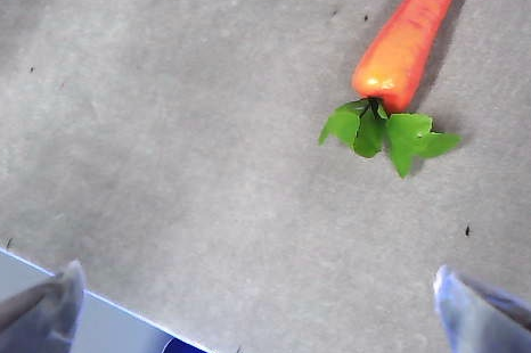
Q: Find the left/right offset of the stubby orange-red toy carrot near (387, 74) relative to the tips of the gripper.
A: Right by 7.6 centimeters
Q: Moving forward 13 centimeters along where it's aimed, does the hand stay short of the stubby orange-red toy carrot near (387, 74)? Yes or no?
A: Yes
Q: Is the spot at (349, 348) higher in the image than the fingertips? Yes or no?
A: No
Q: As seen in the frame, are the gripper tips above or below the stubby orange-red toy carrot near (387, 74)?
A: Below
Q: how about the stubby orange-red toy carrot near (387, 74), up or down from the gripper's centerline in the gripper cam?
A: Up
